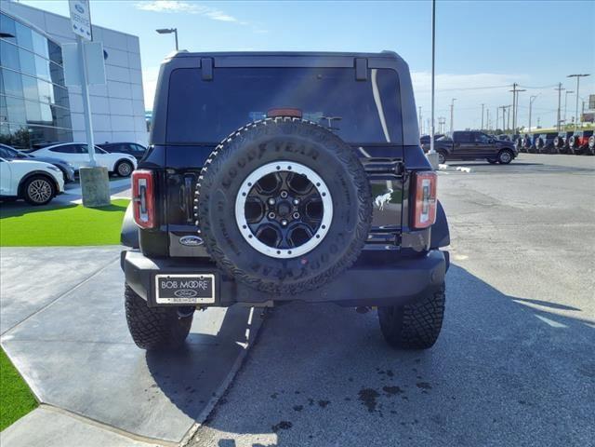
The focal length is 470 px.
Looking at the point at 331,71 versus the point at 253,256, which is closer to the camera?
the point at 253,256

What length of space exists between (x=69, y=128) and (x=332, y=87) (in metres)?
33.4

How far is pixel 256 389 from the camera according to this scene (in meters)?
2.95

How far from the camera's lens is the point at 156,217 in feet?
8.90

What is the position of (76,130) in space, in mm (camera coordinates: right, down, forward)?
(-15542, -6511, 32750)

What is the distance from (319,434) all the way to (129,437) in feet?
3.31

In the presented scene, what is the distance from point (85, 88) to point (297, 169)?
10.2 m

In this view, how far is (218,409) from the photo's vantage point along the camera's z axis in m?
2.73

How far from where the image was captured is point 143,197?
2.70 m

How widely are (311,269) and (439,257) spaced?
36.0 inches

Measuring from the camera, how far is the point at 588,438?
2400 millimetres

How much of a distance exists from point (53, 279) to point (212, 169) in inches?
149

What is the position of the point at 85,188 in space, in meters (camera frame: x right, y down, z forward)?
(-4.78, -0.79, 10.48)

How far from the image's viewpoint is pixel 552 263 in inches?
231

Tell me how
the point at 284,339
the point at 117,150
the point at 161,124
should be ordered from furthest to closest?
the point at 117,150, the point at 284,339, the point at 161,124

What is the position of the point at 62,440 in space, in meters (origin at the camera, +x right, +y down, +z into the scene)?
(-1.23, 1.14, 2.44)

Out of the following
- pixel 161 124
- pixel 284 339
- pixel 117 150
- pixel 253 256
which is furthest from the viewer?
pixel 117 150

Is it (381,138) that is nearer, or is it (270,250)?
(270,250)

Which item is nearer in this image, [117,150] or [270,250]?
[270,250]

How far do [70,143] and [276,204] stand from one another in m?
19.3

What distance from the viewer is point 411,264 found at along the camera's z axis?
2729mm

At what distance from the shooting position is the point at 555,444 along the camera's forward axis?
7.73 ft

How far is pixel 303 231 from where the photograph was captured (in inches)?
96.7
